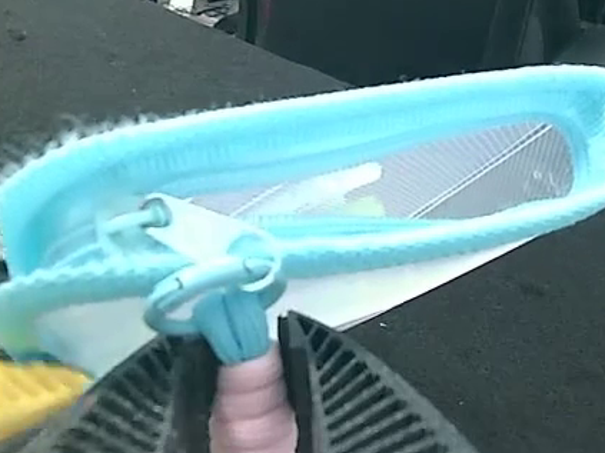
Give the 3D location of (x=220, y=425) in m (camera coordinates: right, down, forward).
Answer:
(-0.015, 0.036, 0.118)

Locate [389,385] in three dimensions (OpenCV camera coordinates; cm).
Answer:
(1.4, 2.5, 10.3)

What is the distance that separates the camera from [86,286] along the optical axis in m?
0.113

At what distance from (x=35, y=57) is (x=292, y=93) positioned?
0.647 ft

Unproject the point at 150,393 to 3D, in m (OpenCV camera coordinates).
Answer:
(-0.023, 0.026, 0.100)

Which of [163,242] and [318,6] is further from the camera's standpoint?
[318,6]

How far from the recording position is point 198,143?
0.362 feet

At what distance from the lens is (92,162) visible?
109mm

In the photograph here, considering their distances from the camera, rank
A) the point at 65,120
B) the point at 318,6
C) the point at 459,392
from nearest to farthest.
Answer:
the point at 459,392
the point at 65,120
the point at 318,6

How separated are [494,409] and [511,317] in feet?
0.184

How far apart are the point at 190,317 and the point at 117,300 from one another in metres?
0.014

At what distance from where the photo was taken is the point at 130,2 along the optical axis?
0.567 metres

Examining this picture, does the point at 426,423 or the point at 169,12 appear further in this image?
the point at 169,12

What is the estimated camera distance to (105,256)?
114 millimetres

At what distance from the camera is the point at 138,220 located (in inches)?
4.42

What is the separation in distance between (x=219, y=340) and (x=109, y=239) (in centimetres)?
2.6

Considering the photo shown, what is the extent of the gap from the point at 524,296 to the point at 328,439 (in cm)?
27.1

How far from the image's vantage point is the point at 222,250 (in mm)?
111

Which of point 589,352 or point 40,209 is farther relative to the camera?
point 589,352

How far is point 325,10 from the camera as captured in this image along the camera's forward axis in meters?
0.703

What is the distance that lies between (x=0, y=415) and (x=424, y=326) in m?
0.231

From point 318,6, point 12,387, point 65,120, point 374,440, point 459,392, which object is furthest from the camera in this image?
point 318,6

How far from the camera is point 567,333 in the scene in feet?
1.065
